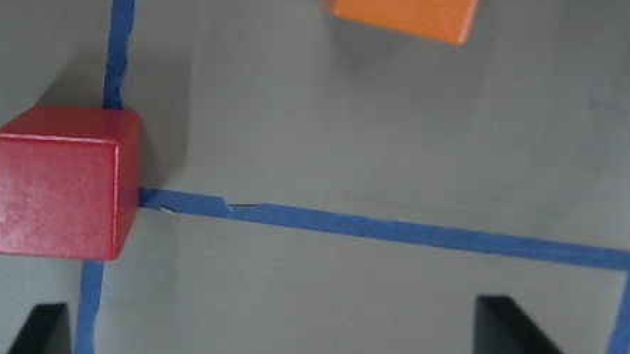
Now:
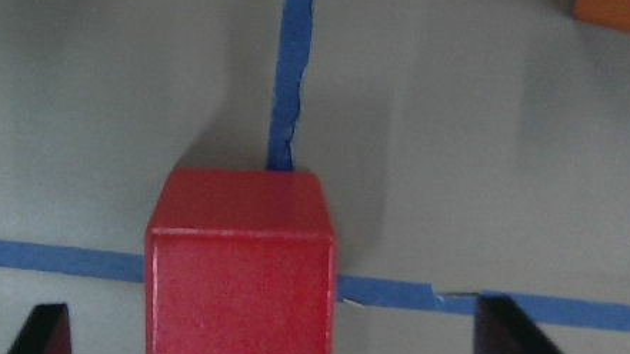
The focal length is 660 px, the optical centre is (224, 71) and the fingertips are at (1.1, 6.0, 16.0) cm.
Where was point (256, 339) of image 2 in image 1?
[68, 213]
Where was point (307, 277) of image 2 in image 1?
[103, 170]
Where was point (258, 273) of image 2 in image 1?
[70, 166]
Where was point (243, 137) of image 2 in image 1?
[86, 84]
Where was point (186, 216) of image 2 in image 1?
[25, 127]
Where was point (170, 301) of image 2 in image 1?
[8, 185]
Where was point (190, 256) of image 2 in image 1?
[22, 153]
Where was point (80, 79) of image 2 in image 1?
out of view
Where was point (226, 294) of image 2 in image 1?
[47, 181]
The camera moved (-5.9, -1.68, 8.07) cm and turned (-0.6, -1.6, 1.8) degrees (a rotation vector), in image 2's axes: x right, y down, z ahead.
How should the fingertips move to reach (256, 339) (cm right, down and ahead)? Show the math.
Match in image 1: (68, 213)
Lens distortion: small
With the camera's turn undone = (68, 213) rotated by (0.6, 1.6, -1.8) degrees = (92, 209)
Disparity in x = 92 − 256 = -164 px
Pixels from centre = 92 − 224 = -132 px
Depth = (focal length × move right − pixels from centre × move ahead) / disparity = (660 × (-5.9) − (-132) × 8.07) / (-164) = (-3894 − (-1065.24)) / (-164) = -2828.76 / (-164) = 17.2 cm
Right of the camera = (x − centre x) × depth / focal length = (256 − 224) × 17.2 / 660 = 0.8 cm
Down from the camera = (y − centre y) × depth / focal length = (339 − 71) × 17.2 / 660 = 7.0 cm
From the fingertips = (right, down, depth) − fingertips = (0.8, 7.0, 17.2) − (1.1, 6.0, 16.0) = (-0.3, 1.0, 1.2) cm
Would closing now pinch that exact spot? maybe
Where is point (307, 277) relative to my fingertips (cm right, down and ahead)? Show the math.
Match in image 1: (103, 170)
Lens distortion: small
With the camera's turn undone = (103, 170) rotated by (0.6, 1.6, -1.8) degrees = (125, 166)
Disparity in x = 125 − 307 = -182 px
Pixels from centre = 125 − 224 = -99 px
Depth = (focal length × move right − pixels from centre × move ahead) / disparity = (660 × (-5.9) − (-99) × 8.07) / (-182) = (-3894 − (-798.93)) / (-182) = -3095.07 / (-182) = 17.0 cm
Right of the camera = (x − centre x) × depth / focal length = (307 − 224) × 17.0 / 660 = 2.1 cm
Down from the camera = (y − centre y) × depth / focal length = (277 − 71) × 17.0 / 660 = 5.3 cm
From the fingertips = (right, down, depth) − fingertips = (2.1, 5.3, 17.0) − (1.1, 6.0, 16.0) = (1.0, -0.7, 1.0) cm
Would closing now pinch that exact spot? maybe
